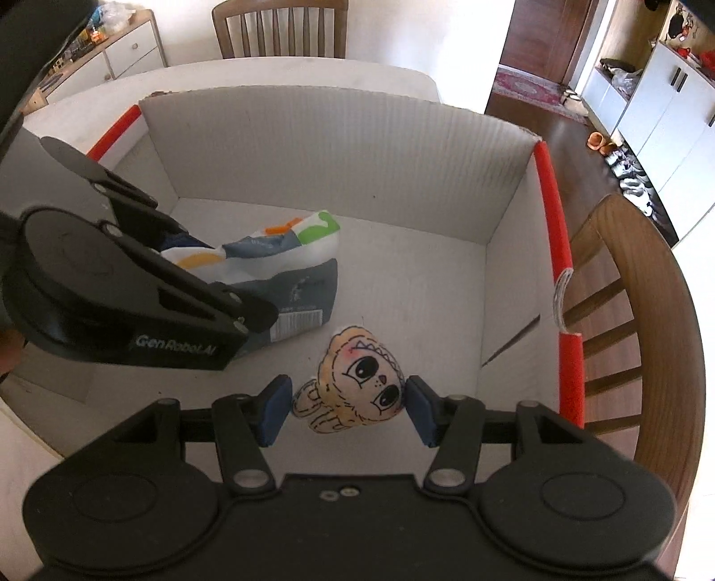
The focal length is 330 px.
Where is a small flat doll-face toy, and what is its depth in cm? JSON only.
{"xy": [357, 380], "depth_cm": 13.6}
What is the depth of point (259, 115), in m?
0.187
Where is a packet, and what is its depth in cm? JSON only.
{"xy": [290, 268], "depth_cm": 17.6}
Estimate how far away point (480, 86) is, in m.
0.971
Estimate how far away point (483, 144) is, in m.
0.172
